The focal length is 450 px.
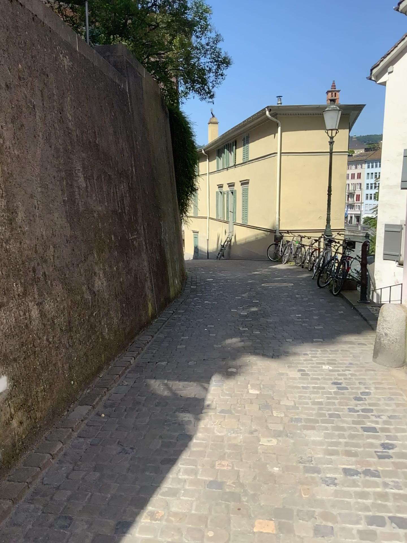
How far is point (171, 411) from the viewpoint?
326 cm

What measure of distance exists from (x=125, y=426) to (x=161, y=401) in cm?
47

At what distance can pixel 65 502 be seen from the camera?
223 cm

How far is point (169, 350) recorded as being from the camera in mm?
4820

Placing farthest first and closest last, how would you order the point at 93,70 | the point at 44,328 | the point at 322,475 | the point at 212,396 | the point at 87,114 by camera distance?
the point at 93,70, the point at 87,114, the point at 212,396, the point at 44,328, the point at 322,475

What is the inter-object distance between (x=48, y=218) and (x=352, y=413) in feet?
8.30

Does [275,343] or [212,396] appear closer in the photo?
[212,396]

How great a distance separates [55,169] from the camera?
3.37m

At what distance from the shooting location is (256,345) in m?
4.91

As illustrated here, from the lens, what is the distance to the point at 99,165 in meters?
4.44

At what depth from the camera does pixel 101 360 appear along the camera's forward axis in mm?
4086

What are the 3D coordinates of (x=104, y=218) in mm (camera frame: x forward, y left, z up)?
(4422, 984, 503)

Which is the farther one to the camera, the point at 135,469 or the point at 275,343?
the point at 275,343

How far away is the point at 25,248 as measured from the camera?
2.82 meters

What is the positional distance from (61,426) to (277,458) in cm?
143

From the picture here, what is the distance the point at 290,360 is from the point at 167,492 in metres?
2.29

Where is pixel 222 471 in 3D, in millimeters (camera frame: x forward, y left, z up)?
(2480, -100, -1104)

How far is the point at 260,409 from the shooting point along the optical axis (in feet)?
10.7

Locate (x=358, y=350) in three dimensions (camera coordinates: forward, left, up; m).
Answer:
(4.59, -1.57, -0.81)

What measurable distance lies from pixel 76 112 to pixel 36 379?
7.66ft

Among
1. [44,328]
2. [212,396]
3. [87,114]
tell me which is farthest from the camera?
[87,114]

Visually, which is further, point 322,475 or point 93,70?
point 93,70

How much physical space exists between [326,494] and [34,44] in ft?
11.2
